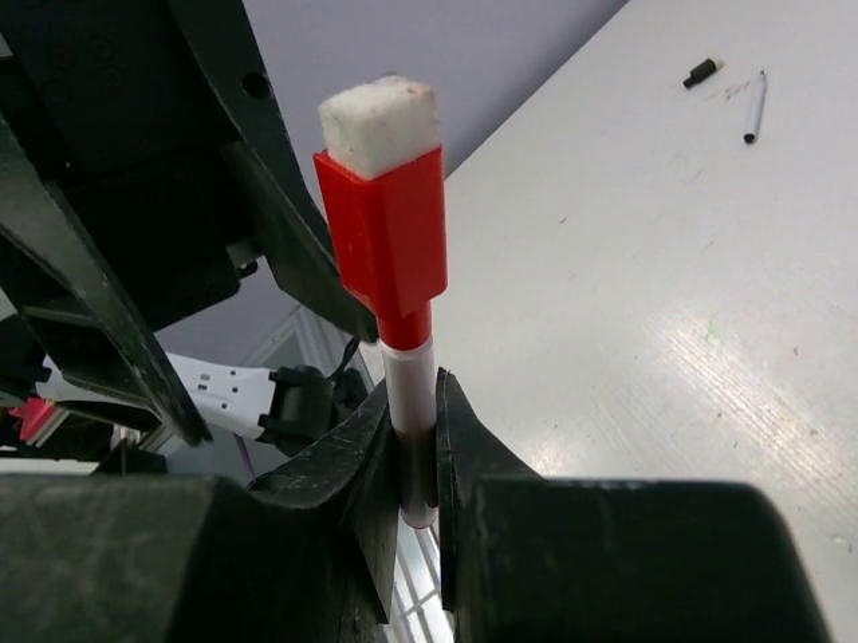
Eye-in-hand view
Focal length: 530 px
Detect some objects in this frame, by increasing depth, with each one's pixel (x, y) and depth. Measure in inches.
- white marker: [759, 90], 20.8 in
- black marker cap: [707, 68], 22.4 in

